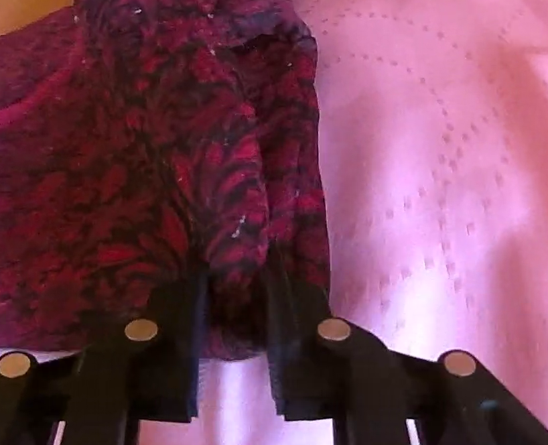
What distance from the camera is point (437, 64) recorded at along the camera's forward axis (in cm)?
19.1

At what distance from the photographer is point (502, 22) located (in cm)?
18.6

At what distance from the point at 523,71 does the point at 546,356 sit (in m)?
0.131

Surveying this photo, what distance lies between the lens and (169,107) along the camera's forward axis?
12.7 cm

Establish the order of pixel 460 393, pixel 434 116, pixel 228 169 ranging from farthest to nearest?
pixel 434 116
pixel 228 169
pixel 460 393

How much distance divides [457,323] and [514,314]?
2.1 centimetres

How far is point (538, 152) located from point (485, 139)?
0.025m

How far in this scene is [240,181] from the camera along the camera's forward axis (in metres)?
0.117

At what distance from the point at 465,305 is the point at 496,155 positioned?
2.52 inches

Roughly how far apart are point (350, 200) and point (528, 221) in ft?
0.242

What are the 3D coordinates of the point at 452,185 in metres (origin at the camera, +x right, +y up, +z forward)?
(0.072, 0.012, 0.155)

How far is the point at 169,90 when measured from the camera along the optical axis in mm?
127

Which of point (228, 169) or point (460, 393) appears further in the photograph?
point (228, 169)

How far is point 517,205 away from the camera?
140 mm

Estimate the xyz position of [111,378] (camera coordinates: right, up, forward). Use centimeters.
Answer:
(-2.9, -3.0, 6.8)

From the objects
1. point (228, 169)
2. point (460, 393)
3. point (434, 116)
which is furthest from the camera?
point (434, 116)

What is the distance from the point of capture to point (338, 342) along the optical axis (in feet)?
0.268

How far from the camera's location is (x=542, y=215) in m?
0.133

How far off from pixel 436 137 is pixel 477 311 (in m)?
0.078

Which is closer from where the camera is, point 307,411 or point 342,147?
point 307,411

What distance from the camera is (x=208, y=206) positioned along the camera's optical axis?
11.7 cm

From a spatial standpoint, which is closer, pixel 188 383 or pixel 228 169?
pixel 188 383

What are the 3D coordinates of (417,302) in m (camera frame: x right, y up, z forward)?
(0.050, -0.029, 0.138)
